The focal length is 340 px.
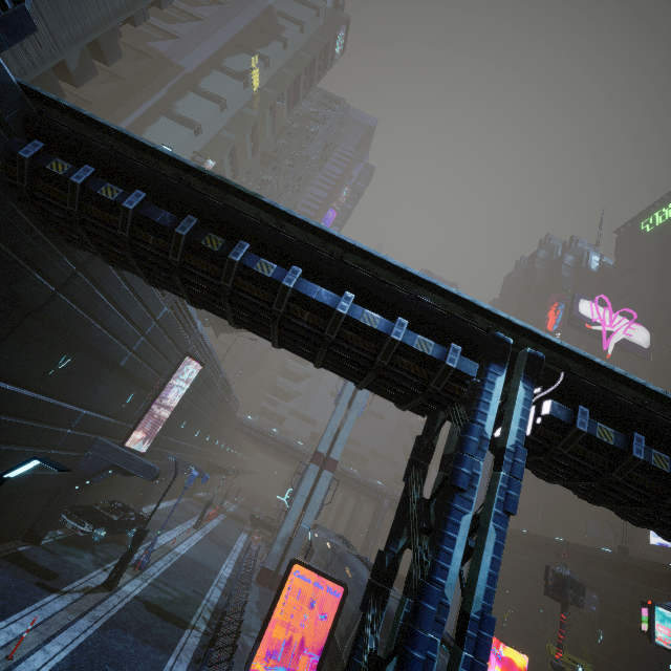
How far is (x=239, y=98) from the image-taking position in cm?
4850

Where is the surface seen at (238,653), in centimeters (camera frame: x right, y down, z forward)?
(-429, 1406, 1483)

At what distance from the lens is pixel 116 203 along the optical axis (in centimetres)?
774

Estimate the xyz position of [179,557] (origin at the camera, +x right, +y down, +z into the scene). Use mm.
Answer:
(-10354, 14747, 22312)

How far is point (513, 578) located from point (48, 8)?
2392 inches

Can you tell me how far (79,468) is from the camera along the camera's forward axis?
16.4 m

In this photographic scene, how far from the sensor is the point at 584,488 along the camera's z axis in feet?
29.0

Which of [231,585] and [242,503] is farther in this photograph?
[242,503]

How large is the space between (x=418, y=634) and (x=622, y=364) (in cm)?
7144

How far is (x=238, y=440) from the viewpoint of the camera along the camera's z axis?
207 feet

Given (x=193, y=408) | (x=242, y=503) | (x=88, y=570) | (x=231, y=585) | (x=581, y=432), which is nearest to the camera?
(x=581, y=432)

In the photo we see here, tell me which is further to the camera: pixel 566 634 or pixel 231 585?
pixel 566 634

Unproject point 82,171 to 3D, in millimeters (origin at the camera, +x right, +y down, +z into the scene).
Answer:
(-5784, -3748, 7664)

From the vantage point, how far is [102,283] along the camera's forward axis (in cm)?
1261

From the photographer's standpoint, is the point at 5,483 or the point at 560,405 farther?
the point at 5,483

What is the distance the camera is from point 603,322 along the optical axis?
54344 millimetres

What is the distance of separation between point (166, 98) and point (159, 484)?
47252 mm

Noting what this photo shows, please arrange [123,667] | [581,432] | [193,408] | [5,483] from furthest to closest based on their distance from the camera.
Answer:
1. [193,408]
2. [5,483]
3. [123,667]
4. [581,432]

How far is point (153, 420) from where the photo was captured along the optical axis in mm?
22594

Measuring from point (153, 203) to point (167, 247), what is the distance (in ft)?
4.29

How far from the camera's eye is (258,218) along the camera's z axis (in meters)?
7.89

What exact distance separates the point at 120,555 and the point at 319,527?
19502mm

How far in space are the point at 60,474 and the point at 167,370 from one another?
7304mm
